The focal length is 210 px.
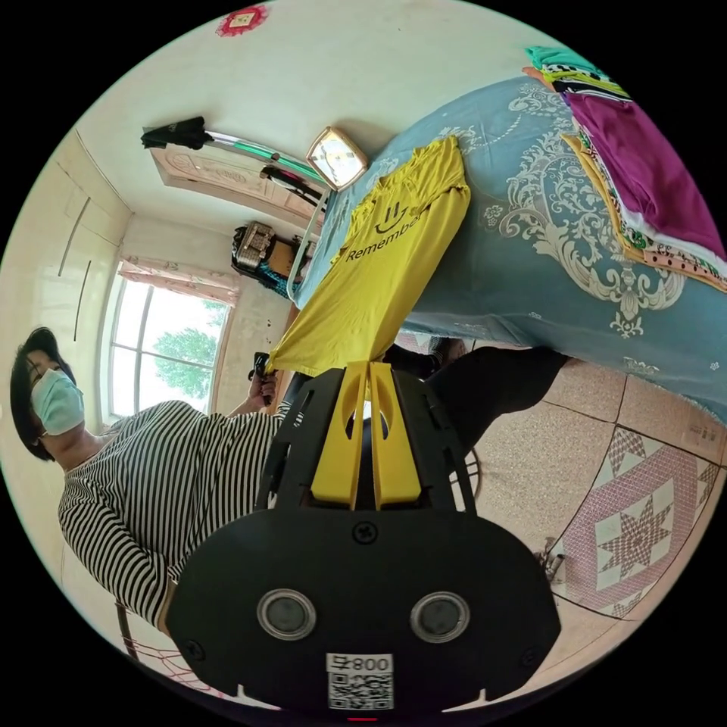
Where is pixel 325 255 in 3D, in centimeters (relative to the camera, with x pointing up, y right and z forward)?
(68.0, -24.9, 116.9)

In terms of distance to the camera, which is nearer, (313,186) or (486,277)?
(486,277)

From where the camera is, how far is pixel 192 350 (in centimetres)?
299.4

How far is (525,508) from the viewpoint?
0.602 meters

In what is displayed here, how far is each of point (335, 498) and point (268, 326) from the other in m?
3.843

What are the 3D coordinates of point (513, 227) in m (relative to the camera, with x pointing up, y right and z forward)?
(0.267, 0.281, 0.292)

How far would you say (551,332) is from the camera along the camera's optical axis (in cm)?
33.8

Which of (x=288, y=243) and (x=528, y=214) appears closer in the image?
(x=528, y=214)

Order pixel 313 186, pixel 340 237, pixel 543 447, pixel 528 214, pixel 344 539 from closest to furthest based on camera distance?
1. pixel 344 539
2. pixel 528 214
3. pixel 543 447
4. pixel 340 237
5. pixel 313 186

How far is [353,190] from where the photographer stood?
3.588 feet

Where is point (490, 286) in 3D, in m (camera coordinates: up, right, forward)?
(0.151, 0.231, 0.339)

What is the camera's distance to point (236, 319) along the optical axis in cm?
312.9

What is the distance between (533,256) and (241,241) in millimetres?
3082

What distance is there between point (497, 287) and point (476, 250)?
96mm

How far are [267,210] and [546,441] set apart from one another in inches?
126.27

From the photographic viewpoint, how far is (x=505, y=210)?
0.309 m

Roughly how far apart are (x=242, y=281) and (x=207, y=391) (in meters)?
2.100

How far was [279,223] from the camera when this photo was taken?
222.3 cm

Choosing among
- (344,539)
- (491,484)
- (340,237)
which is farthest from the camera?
(340,237)

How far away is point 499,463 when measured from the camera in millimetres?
761

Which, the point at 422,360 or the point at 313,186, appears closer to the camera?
the point at 422,360

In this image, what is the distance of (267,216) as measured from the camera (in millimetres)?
2095

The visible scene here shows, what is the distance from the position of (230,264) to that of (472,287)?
3.778m
